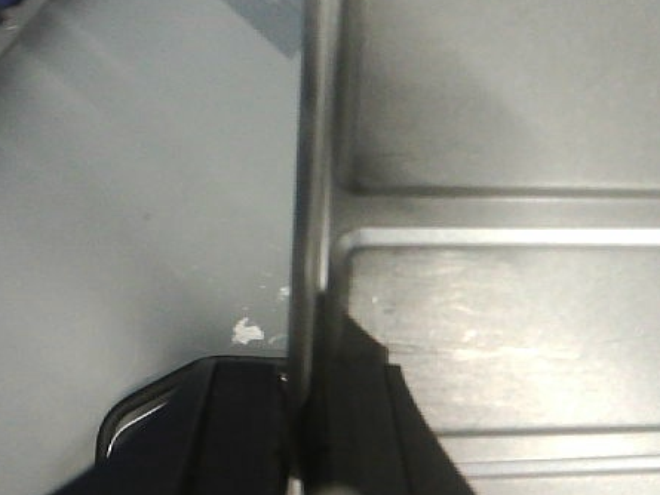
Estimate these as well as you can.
> If you stretched a string from pixel (507, 276) straight to pixel (243, 424), how long would it be? Give it in millimeters.
about 79 mm
> the depth at pixel (524, 362)? Give it in millimeters.
about 162 mm
> Which sits further from the lens, pixel (571, 476) or pixel (243, 424)?
pixel (571, 476)
> depth check: pixel (64, 365) vs pixel (355, 378), which is farther
pixel (64, 365)
> Tell me the distance from the viewpoint to pixel (507, 276). Give it in millimeters.
about 154 mm
